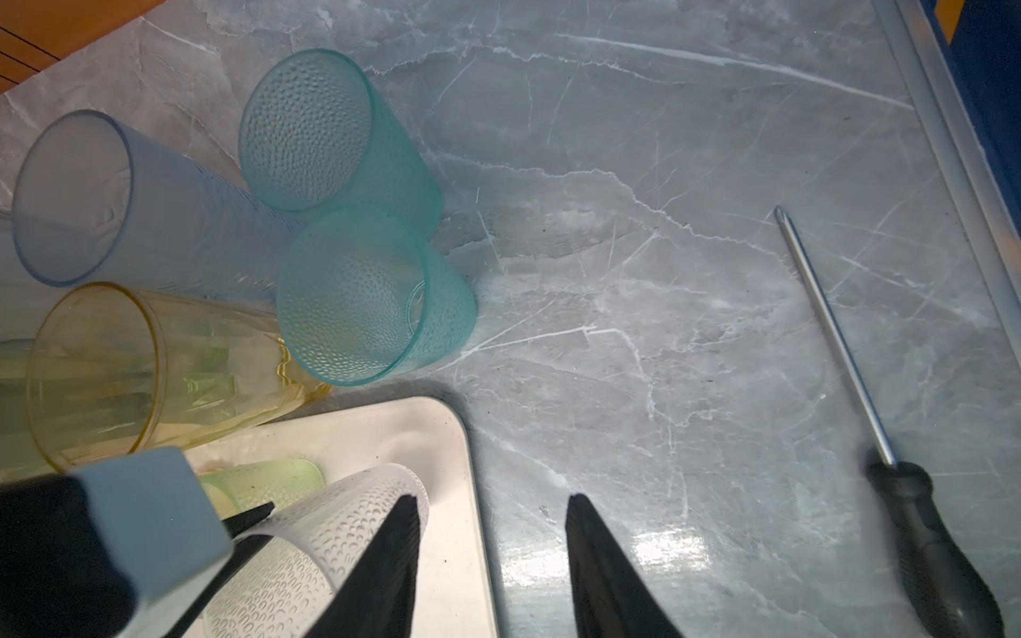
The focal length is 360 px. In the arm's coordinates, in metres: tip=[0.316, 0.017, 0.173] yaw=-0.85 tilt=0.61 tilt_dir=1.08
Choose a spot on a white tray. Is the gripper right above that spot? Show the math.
White tray: at (409, 433)
Going straight down, the gripper lands at: (549, 409)
Gap right in the picture ≈ -0.104 m
Gap up in the picture ≈ -0.020 m
Picture right, in the arm's axes = (cos(yaw), sin(yaw)) = (cos(-0.85), sin(-0.85)) = (0.660, -0.751)
Picture up, in the arm's axes = (-sin(yaw), cos(yaw)) = (0.751, 0.660)
Move = gap right · picture right + gap up · picture up = -0.104 · (0.660, -0.751) + (-0.020) · (0.751, 0.660) = (-0.084, 0.065) m
Goal = tip + move = (0.316, 0.017) + (-0.084, 0.065) = (0.232, 0.082) m
Distance to move = √((-0.084)² + 0.065²) = 0.106 m
Lined up (within 0.02 m)? 0.106 ≥ 0.02, so no
